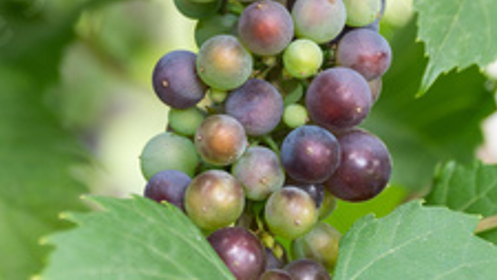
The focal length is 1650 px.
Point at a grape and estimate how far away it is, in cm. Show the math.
Position in the image: (361, 168)
Edge pixels: (352, 201), (369, 133)
Apparent span = sqrt((369 - 352)^2 + (201 - 133)^2) = 70 px
Physical span: about 1.5 cm
Depth = focal length * physical span / apparent span = 1650 * 1.5 / 70 = 35.4 cm
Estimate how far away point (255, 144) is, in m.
0.35
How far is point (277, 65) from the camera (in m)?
0.36
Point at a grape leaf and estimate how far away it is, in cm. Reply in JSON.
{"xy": [423, 248], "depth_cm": 35.3}
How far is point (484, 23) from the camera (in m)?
0.42
